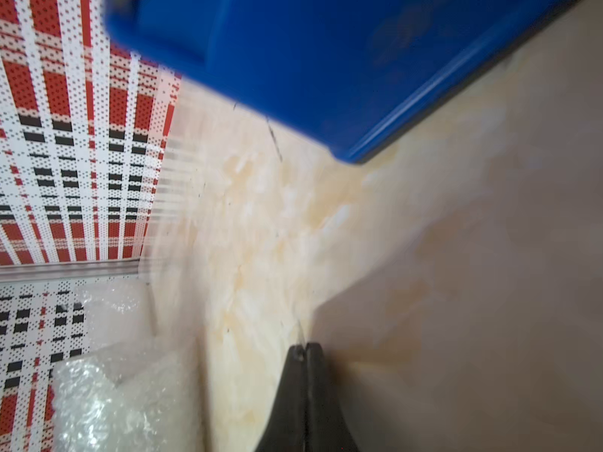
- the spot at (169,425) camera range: 18.6 cm
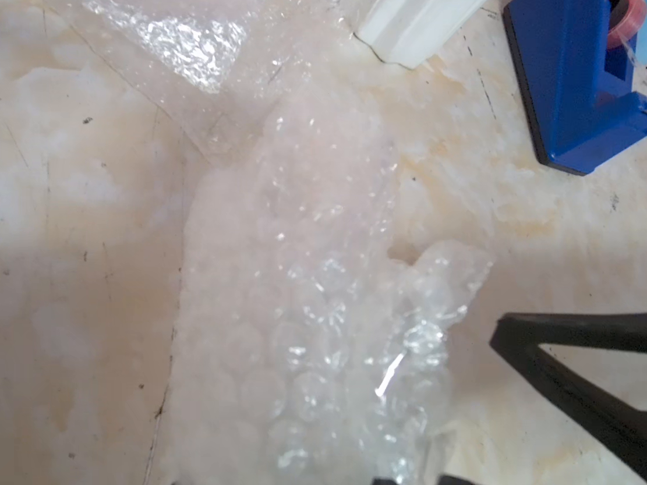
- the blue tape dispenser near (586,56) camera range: 32.6 cm
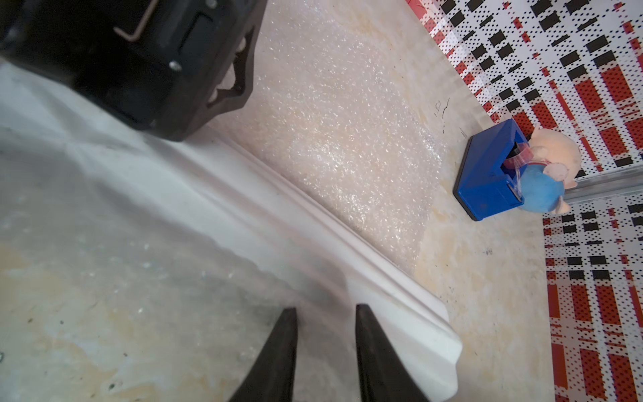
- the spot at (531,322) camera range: 38.6 cm
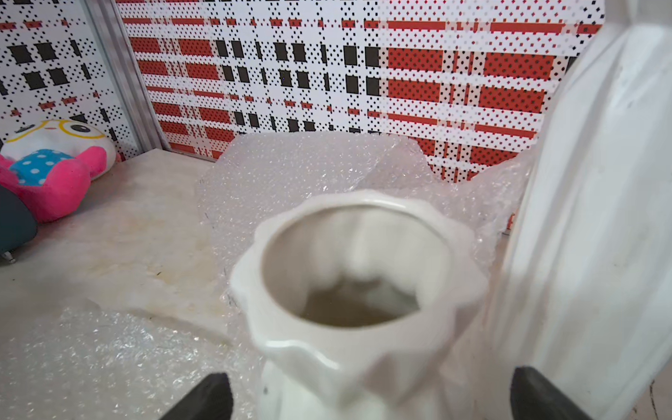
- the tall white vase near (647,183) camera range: 9.9 cm
